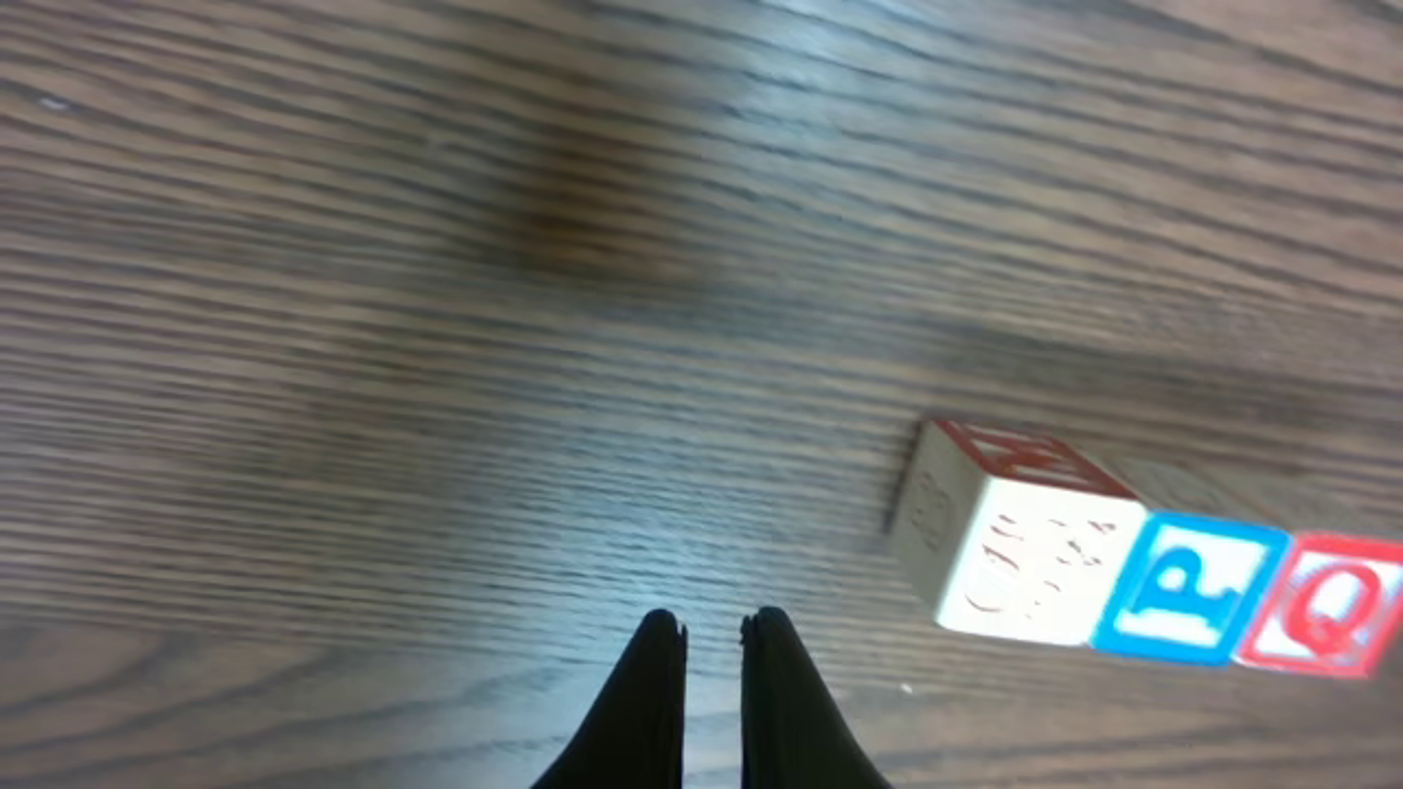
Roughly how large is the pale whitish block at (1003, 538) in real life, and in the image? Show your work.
Actual size ≈ 3.8 cm
Opposite edges: (961, 630), (1045, 449)
Apparent size = √((1045 − 961)² + (630 − 449)²) = 200 px
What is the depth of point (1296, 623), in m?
0.13
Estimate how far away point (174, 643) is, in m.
0.15
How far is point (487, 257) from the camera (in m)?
0.13
